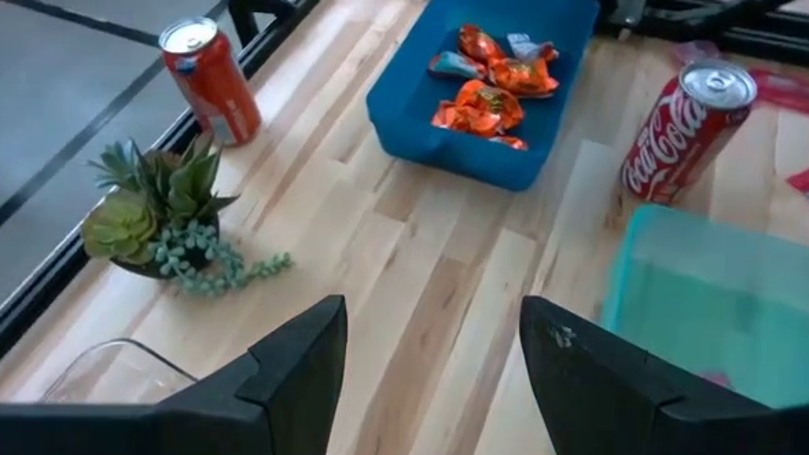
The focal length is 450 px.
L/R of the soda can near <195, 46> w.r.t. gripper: Left
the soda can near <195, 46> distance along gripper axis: 35.0 centimetres
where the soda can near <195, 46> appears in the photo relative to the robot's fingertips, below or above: Above
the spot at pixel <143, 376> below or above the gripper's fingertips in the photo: Below
